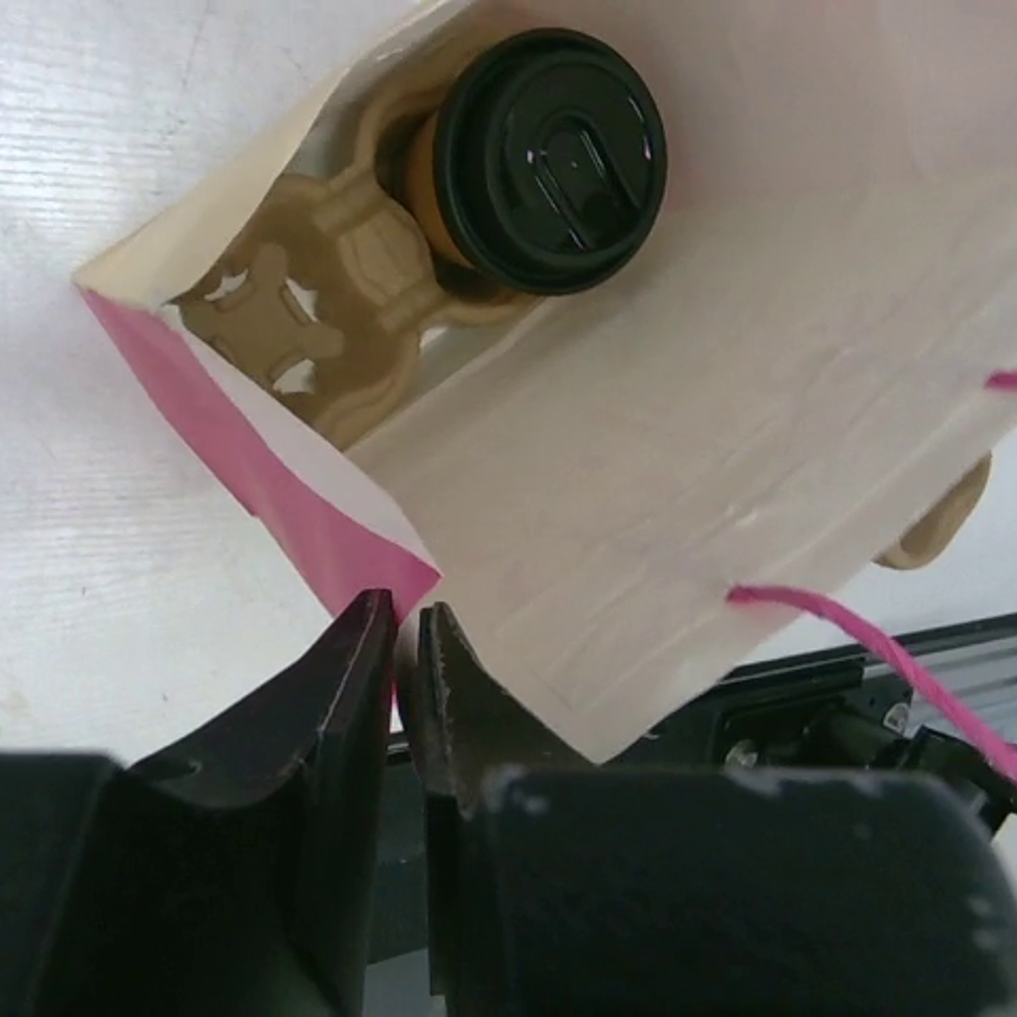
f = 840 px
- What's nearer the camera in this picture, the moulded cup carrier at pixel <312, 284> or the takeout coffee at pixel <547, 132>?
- the takeout coffee
